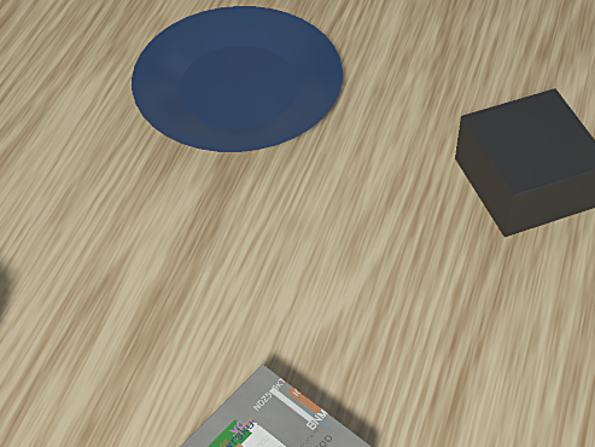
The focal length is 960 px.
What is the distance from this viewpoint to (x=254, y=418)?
0.708 m

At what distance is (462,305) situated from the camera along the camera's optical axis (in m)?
0.816

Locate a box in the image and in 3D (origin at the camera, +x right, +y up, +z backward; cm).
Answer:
(531, 162), at (20.6, 5.4, -83.3)

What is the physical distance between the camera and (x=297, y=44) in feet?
3.311

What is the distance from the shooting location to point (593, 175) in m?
0.832

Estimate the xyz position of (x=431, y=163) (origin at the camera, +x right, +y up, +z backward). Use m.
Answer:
(0.129, 0.058, -0.916)

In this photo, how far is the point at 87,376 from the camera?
2.578ft

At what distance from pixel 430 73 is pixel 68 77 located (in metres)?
0.376

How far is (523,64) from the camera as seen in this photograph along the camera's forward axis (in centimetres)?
99.7

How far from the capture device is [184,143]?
915 millimetres

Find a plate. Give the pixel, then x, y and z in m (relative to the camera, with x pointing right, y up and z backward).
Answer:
[237,79], at (-0.062, 0.148, -0.990)

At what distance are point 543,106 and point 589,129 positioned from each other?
8.9 cm

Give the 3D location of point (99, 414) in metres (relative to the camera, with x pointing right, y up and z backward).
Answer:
(-0.156, -0.151, -0.764)

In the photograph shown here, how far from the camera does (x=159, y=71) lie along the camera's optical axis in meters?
0.988
